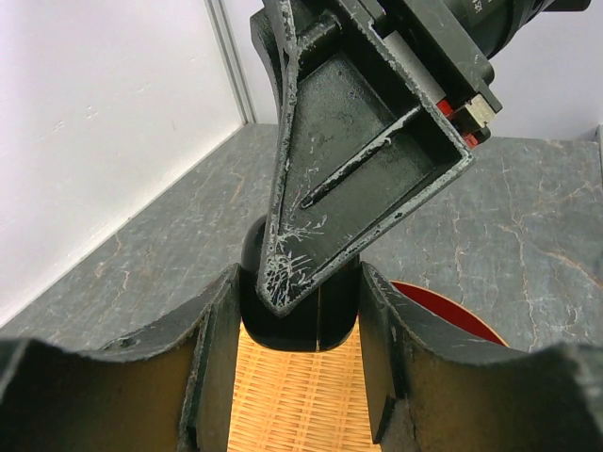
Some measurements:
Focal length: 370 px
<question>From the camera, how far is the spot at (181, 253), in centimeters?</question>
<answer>56.4 cm</answer>
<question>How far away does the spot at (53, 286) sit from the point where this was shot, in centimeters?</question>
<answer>56.3 cm</answer>
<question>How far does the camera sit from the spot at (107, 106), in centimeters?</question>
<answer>63.2 cm</answer>
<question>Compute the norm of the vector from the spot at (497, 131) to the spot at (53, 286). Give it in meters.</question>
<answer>0.802 m</answer>
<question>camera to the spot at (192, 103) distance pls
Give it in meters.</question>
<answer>0.791 m</answer>
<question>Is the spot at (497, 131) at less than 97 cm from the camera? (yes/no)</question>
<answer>yes</answer>
